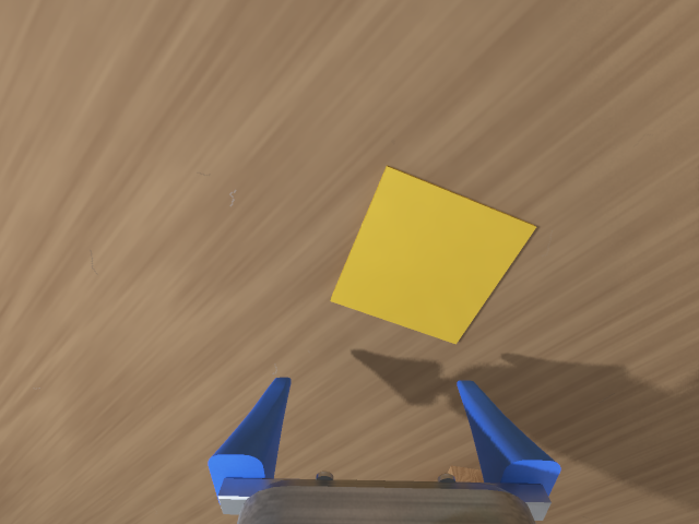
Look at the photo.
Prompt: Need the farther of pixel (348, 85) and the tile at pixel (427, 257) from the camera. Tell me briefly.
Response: Looks like the tile at pixel (427, 257).

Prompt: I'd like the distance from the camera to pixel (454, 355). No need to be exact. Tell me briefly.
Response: That's 18 centimeters.

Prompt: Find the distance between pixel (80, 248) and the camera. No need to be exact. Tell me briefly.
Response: It's 16 centimeters away.

